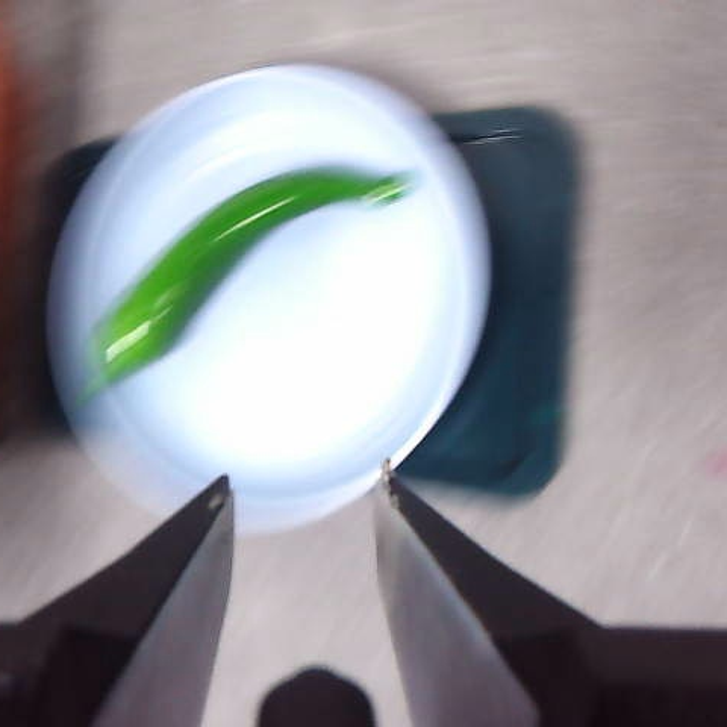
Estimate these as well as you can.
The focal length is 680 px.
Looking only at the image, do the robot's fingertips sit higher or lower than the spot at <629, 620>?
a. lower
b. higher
b
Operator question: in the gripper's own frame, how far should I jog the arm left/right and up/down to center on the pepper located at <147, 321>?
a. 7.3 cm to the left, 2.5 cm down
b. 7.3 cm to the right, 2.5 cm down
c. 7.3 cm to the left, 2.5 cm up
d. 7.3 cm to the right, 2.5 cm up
a
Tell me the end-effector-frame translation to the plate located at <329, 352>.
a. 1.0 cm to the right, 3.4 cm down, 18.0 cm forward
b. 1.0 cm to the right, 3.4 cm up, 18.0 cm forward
a
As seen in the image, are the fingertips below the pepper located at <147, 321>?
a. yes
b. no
a
